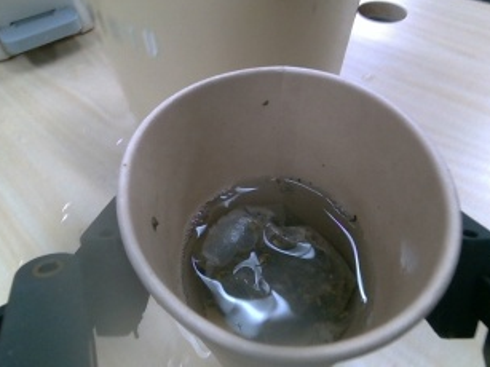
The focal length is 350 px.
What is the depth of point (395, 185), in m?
0.088
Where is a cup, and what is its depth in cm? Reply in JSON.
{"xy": [278, 122], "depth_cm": 11.2}
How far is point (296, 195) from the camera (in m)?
0.135
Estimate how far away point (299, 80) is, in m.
0.096
